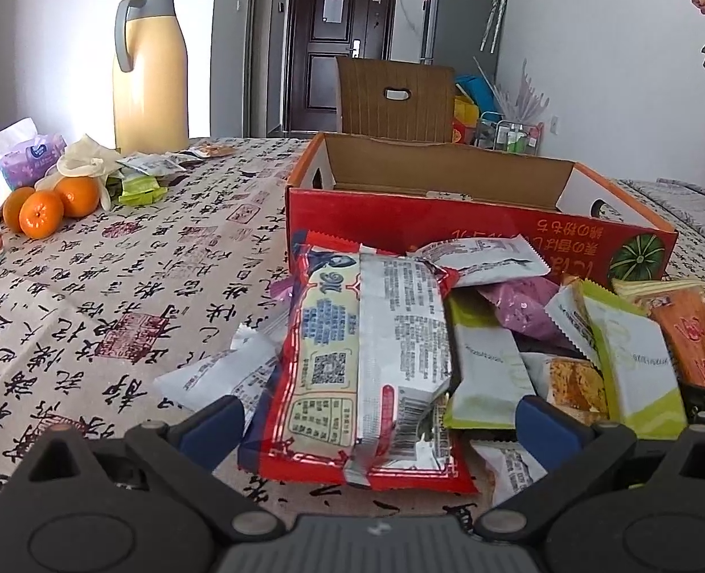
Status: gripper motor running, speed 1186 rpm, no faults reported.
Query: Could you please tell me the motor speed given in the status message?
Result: 1186 rpm
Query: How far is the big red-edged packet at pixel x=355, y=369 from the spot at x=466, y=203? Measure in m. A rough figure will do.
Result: 0.16 m.
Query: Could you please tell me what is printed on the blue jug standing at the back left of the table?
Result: The jug at the back left is actually yellow, not blue, and no print is plain to see on it.
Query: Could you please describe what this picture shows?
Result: A gripper faces a pile of packaged snacks in front of an open box on a table covered with a calligraphy-print cloth, with oranges and a tall yellow jug further back.
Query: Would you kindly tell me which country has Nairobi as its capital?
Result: Kenya
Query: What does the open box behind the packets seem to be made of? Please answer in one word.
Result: Cardboard
